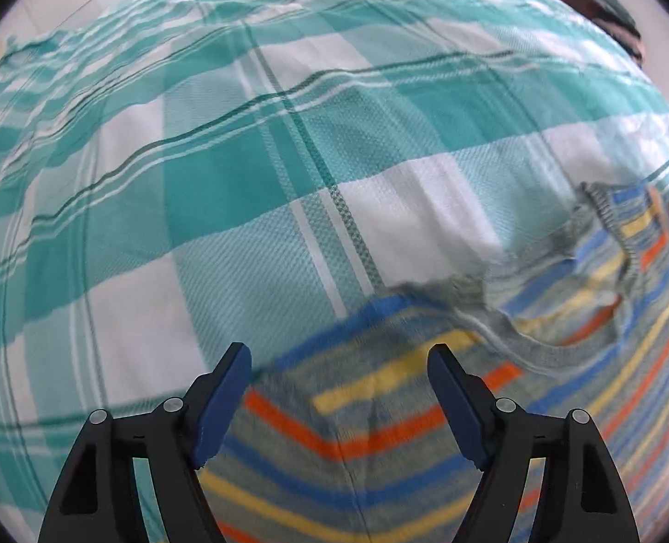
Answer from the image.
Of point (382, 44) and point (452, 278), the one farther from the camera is point (382, 44).
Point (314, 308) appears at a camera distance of 12.9 centimetres.
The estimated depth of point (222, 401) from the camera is 7.9 centimetres.
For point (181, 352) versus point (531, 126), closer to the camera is point (181, 352).
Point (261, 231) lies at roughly 14.0 centimetres from the camera.
